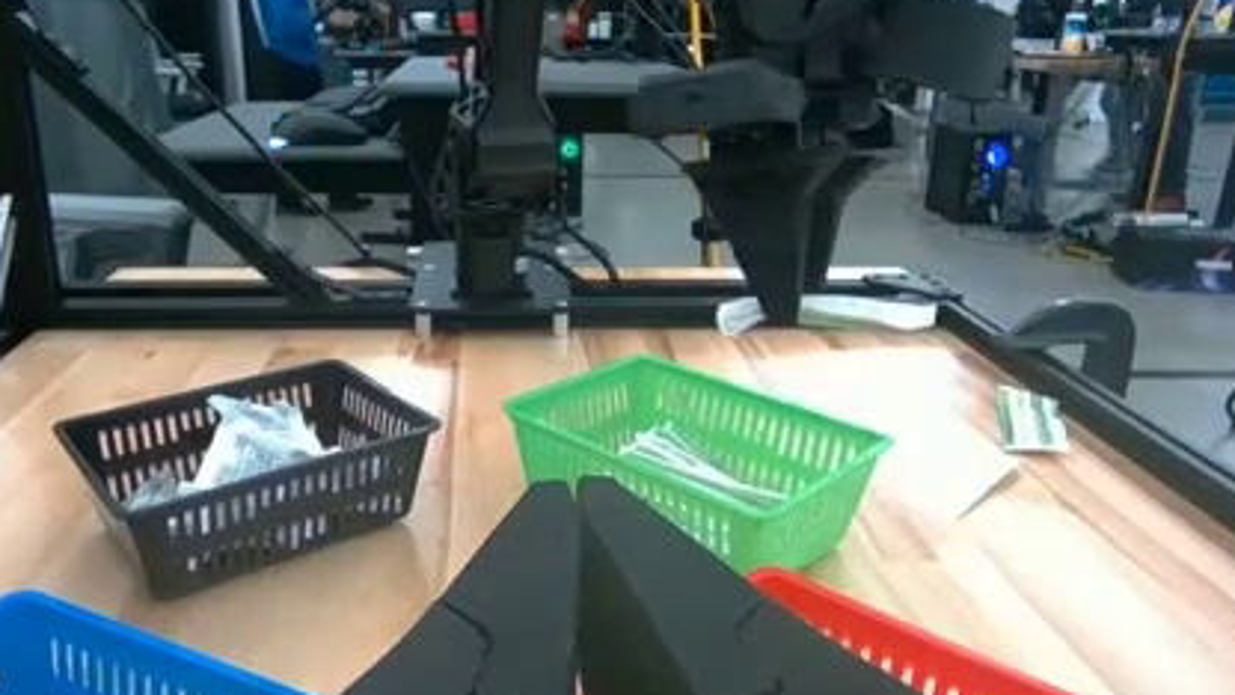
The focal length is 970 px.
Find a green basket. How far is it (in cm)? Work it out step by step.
Position in the image: (797, 452)
Edge pixels: (511, 400), (850, 516)
Apparent size = √((850 − 511)² + (516 − 400)²) = 358 px
True size ≈ 17.0 cm
Distance from the camera = focal length × true size / apparent size = 970 × 17.0 / 358 = 46.1 cm
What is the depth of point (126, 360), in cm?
70.1
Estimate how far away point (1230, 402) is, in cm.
255.0
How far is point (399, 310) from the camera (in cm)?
77.9
